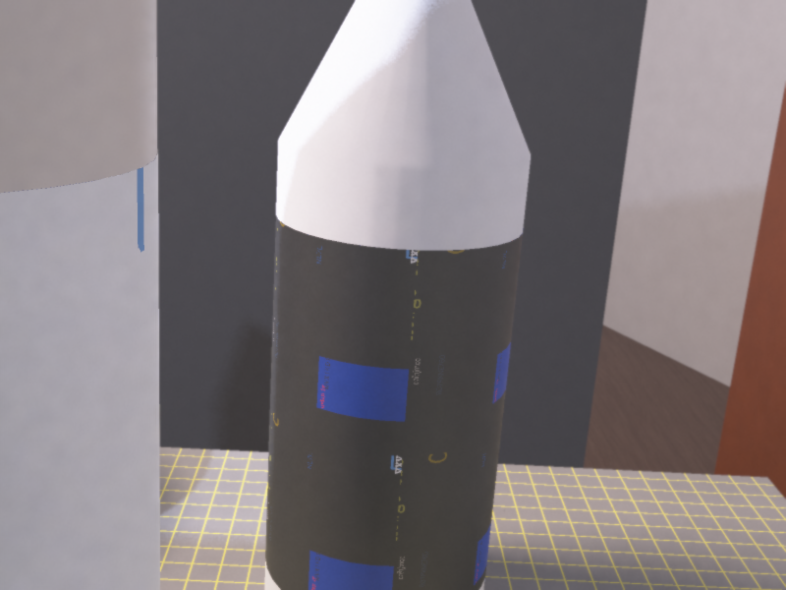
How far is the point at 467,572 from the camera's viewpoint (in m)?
0.267

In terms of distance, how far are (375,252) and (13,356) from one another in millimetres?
116

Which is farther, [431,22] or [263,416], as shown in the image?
[263,416]

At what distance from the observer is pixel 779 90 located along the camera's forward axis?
2.689 m

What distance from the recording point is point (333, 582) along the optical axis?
257mm

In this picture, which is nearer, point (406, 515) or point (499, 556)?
point (406, 515)

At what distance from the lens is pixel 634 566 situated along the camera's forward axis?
322 millimetres

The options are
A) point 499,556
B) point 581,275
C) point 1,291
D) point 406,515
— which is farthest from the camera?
point 581,275

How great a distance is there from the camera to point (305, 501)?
25.6 centimetres

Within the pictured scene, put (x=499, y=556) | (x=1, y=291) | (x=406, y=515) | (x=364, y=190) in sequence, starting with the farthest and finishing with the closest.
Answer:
(x=499, y=556)
(x=406, y=515)
(x=364, y=190)
(x=1, y=291)

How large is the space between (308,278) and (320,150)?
32mm

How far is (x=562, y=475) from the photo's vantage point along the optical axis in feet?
1.253

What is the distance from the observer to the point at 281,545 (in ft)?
0.876

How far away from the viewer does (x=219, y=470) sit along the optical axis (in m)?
0.367

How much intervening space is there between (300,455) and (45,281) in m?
0.138

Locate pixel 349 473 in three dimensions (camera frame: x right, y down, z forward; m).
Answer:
(-0.011, 0.046, 0.247)

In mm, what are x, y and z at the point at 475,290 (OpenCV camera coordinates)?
(20, -1, 237)

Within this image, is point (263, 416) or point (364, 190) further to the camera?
point (263, 416)

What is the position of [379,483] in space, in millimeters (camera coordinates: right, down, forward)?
(-3, 48, 246)

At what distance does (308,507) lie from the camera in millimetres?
255

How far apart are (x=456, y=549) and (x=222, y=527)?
0.335ft

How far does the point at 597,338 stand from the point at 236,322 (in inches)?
10.52

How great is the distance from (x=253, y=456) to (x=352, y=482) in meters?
0.141
